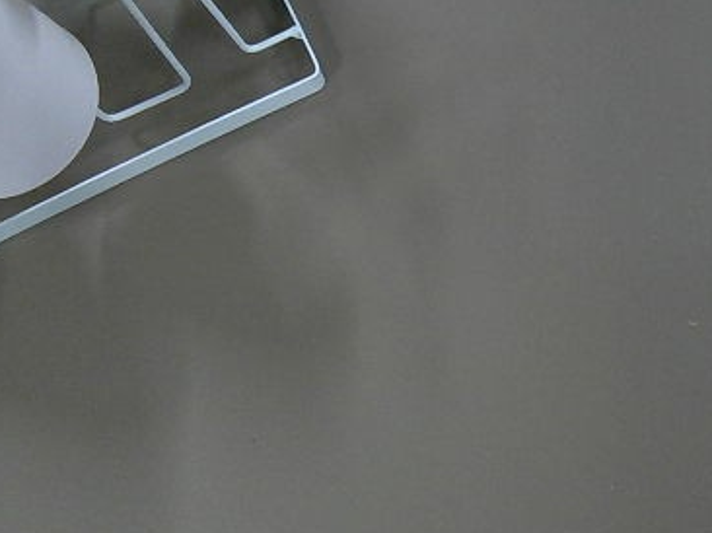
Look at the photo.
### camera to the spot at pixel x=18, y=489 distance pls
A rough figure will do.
16 in.

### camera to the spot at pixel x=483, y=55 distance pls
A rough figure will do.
17 in.

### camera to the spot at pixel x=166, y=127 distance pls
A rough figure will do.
18 in.

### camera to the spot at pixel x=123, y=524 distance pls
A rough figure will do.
16 in.

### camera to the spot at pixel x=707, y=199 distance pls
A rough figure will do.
16 in.

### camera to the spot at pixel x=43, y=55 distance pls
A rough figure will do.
13 in.

